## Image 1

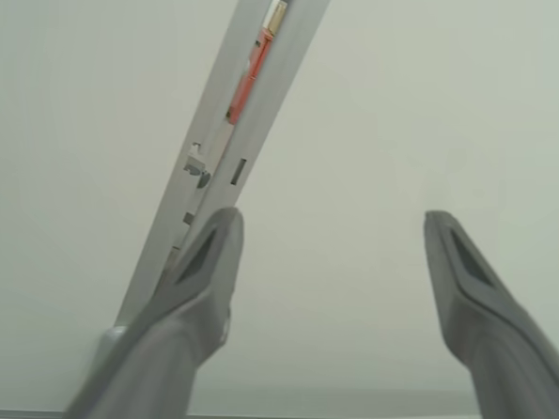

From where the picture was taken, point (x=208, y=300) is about 8.8 cm away.
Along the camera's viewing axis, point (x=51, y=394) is 64.0 cm out.
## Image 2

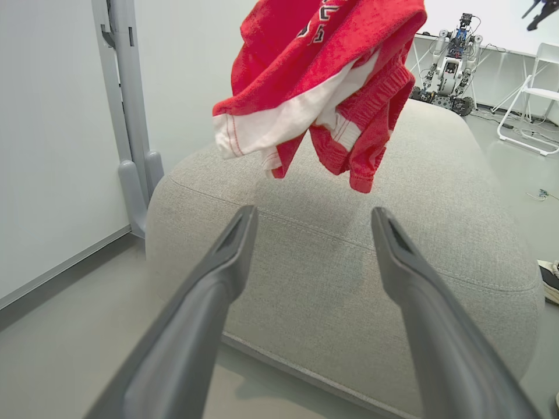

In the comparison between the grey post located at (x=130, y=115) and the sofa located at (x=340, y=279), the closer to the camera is the sofa.
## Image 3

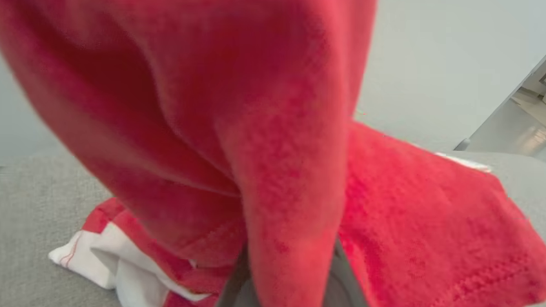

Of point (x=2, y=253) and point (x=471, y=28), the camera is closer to point (x=2, y=253).
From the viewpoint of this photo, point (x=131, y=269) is 13.6 cm away.
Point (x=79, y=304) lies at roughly 15.7 cm from the camera.
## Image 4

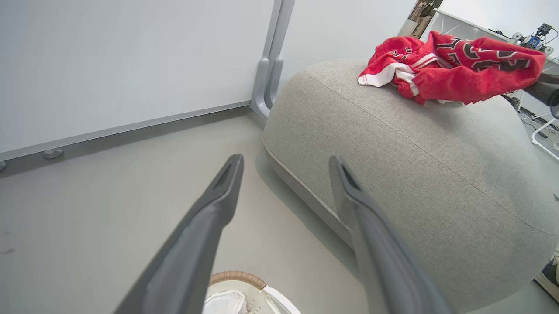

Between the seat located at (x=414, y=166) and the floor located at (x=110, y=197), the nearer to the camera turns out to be the seat.
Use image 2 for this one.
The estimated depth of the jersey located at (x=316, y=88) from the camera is 19.7 cm.
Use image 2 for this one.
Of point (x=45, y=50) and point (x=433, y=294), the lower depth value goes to point (x=433, y=294).
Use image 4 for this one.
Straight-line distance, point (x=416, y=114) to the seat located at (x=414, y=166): 10.2 cm.
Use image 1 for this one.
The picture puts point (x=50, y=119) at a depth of 46.0 cm.
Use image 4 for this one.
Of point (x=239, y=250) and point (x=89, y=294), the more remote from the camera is point (x=239, y=250).
